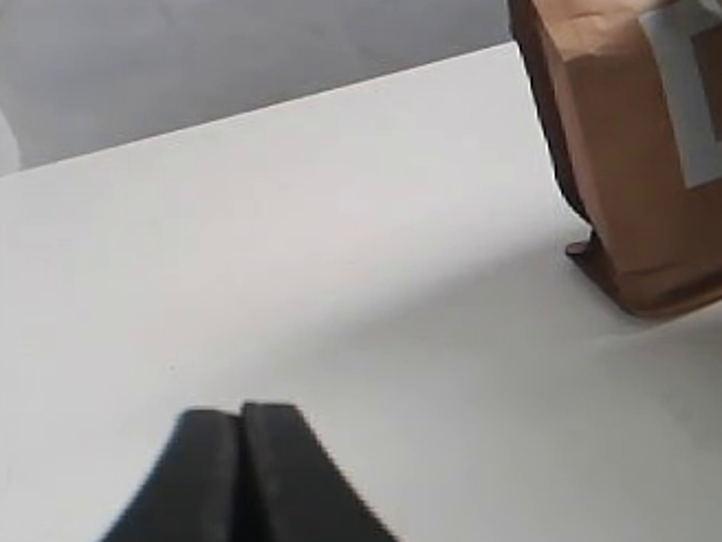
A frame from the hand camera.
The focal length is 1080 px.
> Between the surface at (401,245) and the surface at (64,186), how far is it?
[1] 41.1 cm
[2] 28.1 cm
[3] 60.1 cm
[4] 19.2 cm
[2] 28.1 cm
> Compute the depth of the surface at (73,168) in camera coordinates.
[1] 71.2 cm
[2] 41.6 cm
[1] 71.2 cm
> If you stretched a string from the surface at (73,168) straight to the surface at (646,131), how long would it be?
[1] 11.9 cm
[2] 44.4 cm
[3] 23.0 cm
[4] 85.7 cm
[2] 44.4 cm
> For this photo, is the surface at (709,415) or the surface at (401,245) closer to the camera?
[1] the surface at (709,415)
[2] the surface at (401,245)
[1] the surface at (709,415)
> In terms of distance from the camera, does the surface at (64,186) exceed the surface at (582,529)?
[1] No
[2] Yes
[2] Yes
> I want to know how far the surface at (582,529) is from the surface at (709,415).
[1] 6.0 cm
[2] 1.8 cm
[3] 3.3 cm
[1] 6.0 cm
